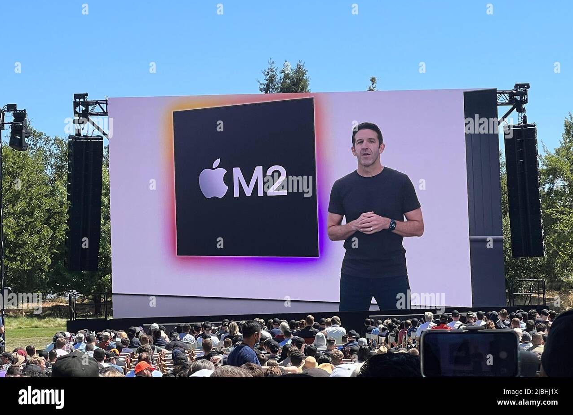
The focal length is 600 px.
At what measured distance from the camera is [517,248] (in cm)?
1298

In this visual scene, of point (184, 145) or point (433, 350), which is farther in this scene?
point (184, 145)

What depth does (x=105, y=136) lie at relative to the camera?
1291 centimetres

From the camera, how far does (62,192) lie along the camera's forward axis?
26.8 meters

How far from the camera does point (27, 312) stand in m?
22.4

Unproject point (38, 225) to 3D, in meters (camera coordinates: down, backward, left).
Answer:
(0.72, -23.29, 9.66)

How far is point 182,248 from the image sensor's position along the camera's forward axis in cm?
1264

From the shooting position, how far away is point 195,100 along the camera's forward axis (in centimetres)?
1261

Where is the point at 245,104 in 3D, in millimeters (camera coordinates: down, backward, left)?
(-2173, -12536, 860)

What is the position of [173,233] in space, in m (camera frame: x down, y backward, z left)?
(0.54, -12.69, 2.40)

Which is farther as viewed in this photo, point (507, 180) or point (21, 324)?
point (21, 324)

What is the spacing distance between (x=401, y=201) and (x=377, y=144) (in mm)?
1290

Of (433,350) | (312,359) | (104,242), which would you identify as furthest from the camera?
(104,242)

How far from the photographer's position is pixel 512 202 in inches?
517

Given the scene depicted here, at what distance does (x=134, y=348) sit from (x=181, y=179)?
596cm

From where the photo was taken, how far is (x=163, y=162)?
498 inches

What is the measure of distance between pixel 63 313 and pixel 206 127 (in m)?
14.0

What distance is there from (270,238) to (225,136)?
2340 mm

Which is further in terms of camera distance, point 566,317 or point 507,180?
point 507,180

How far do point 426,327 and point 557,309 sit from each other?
12107 mm

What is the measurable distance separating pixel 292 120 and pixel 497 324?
6277 mm

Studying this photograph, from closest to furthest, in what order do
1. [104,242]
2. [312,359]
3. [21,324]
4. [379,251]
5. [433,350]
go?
[433,350] < [312,359] < [379,251] < [21,324] < [104,242]

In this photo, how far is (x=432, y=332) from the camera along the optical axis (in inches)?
43.2
